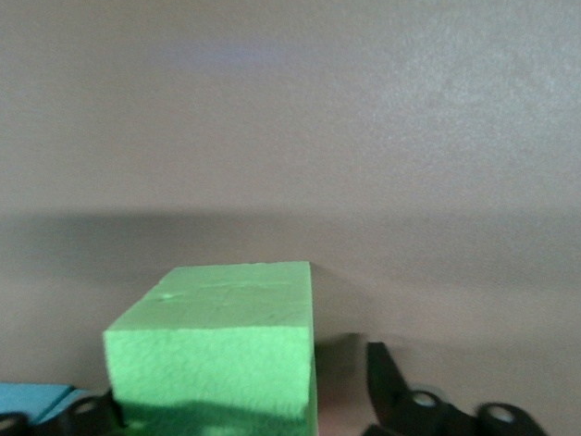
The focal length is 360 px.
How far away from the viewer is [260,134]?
5.82 inches

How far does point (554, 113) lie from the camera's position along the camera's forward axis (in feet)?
0.452

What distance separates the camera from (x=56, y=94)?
153mm

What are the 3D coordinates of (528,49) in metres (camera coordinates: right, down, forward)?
(0.091, -0.064, 0.136)

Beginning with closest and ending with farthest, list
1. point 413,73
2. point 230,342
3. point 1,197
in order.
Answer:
1. point 230,342
2. point 413,73
3. point 1,197

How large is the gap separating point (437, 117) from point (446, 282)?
69 mm

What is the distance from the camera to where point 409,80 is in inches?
5.53

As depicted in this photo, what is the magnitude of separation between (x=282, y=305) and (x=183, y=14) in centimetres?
12.1

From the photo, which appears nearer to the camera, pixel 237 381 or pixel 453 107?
pixel 237 381

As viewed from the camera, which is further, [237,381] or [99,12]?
[99,12]

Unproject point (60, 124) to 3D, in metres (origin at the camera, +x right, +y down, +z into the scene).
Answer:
(-0.100, -0.041, 0.155)

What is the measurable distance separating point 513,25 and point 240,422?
0.558 feet

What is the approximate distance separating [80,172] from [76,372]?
0.097 meters

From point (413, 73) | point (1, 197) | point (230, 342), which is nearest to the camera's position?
point (230, 342)

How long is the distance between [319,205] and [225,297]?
5.5 centimetres

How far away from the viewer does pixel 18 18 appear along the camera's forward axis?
0.491ft

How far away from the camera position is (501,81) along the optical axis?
0.452ft

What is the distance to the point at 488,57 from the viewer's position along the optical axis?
0.450 feet

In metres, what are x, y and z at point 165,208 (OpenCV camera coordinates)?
(-0.055, -0.004, 0.156)

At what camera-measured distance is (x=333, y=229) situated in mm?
151

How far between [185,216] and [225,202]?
0.062 feet

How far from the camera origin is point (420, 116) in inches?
5.59

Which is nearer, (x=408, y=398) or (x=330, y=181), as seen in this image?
(x=408, y=398)
